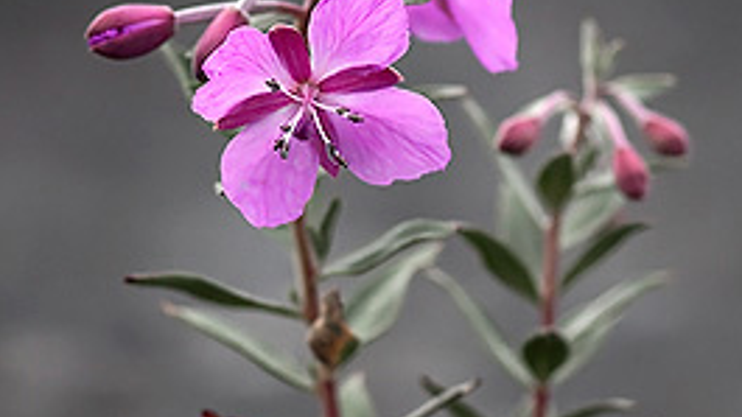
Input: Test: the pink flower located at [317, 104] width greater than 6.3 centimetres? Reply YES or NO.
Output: NO
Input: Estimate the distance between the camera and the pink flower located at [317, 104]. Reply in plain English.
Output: 47.5 centimetres.
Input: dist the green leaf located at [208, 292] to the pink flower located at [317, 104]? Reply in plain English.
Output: Straight line: 4.5 centimetres.
